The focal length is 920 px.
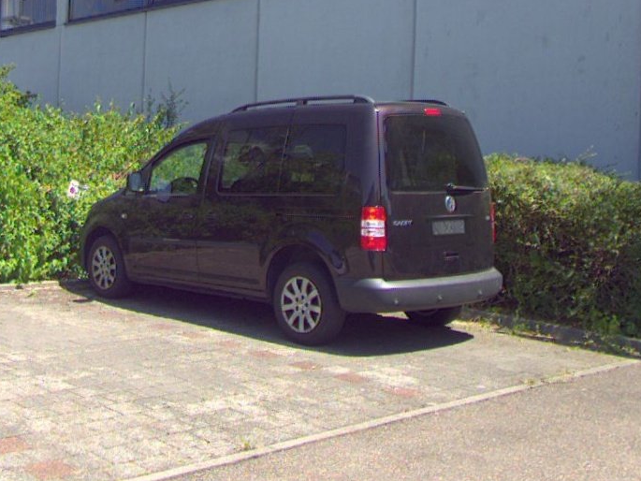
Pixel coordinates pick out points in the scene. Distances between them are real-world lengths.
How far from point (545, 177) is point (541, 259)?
26.6 inches

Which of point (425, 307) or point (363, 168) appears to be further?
point (425, 307)

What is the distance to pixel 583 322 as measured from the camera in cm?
817

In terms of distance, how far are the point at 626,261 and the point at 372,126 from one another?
2618 mm

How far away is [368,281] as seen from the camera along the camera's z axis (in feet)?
22.6

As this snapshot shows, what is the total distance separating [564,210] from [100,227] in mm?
4330

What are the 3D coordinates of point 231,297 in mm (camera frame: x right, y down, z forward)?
(-873, 530, 8996)

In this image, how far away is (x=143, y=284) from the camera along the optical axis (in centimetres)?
948

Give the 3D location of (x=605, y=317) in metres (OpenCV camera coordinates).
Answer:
(2.16, 0.56, 8.04)

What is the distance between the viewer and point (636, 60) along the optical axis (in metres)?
10.6

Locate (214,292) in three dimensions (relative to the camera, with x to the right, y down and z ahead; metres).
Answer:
(-1.06, 0.49, 9.17)

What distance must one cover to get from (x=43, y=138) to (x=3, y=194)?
2948mm

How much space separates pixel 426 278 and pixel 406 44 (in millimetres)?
5929

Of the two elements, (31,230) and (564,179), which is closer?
(564,179)

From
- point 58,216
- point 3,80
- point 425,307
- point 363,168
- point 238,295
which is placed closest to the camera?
point 363,168

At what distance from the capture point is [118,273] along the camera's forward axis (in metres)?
8.88

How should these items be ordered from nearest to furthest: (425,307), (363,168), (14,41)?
(363,168)
(425,307)
(14,41)

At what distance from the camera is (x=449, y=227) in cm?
780

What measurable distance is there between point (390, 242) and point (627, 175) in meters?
4.46

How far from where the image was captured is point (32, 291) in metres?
8.67

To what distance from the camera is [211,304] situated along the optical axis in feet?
28.5

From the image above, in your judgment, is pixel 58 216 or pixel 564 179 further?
pixel 58 216

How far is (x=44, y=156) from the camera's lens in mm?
11950
